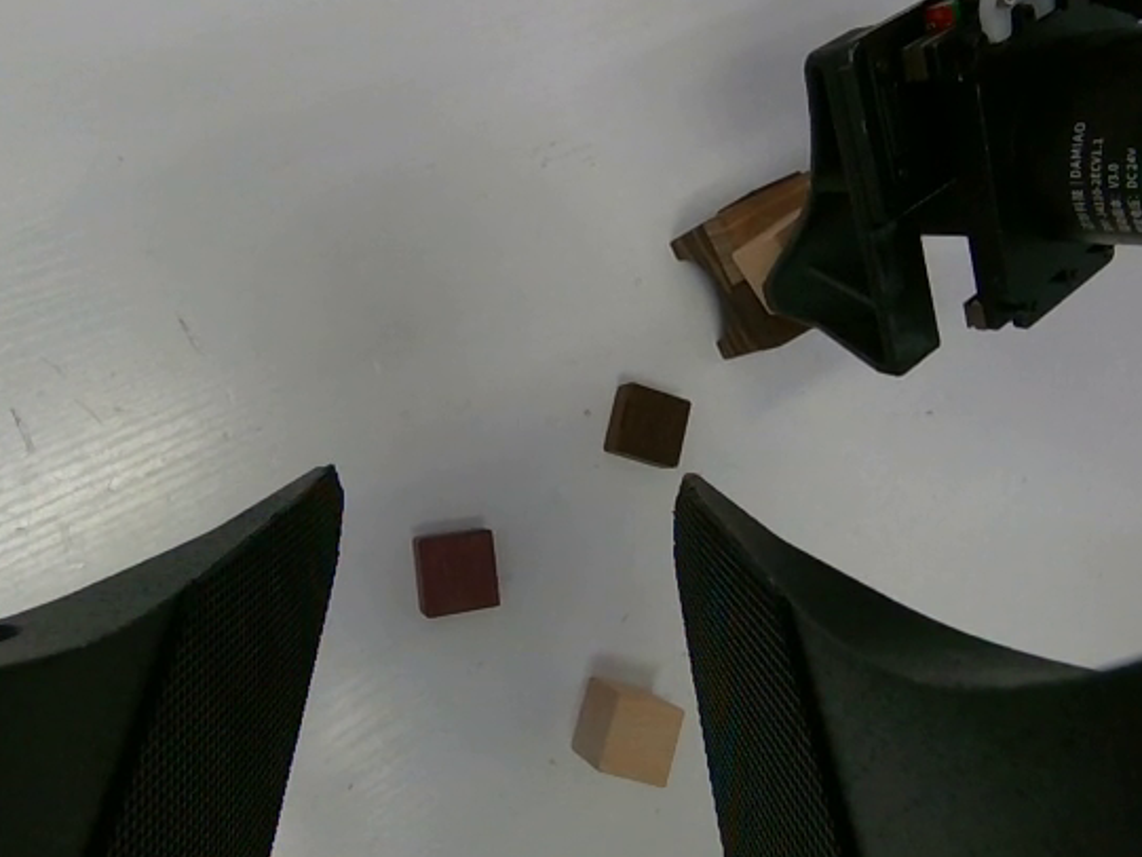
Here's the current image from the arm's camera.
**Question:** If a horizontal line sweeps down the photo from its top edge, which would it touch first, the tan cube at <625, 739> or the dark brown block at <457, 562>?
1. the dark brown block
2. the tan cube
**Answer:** 1

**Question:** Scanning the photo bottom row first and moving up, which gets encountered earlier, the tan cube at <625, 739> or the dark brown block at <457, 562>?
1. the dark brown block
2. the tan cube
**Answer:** 2

